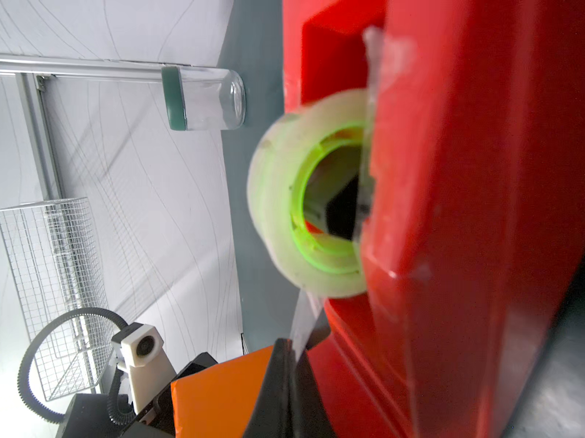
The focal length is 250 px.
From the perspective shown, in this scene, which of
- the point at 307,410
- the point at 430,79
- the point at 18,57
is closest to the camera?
the point at 430,79

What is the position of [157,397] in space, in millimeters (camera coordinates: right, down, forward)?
(-148, 182, 269)

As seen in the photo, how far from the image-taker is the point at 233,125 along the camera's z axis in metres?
0.394

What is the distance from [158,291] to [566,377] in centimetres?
77.5

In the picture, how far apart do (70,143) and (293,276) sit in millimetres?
746

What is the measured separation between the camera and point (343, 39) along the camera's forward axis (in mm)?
67

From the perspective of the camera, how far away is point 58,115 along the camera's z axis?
54.5cm

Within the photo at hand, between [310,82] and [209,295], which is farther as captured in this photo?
[209,295]

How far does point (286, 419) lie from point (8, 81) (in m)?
0.815

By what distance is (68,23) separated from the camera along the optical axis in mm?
409

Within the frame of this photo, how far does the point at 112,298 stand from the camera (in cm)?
64.1

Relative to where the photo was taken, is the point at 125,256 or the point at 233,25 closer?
the point at 233,25

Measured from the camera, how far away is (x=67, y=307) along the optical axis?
588mm

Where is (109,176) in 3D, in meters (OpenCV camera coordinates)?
(-0.461, -0.102, 0.601)

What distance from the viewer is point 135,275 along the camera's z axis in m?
0.656

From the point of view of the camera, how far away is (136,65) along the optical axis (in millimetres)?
571

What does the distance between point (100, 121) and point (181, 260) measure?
386 millimetres
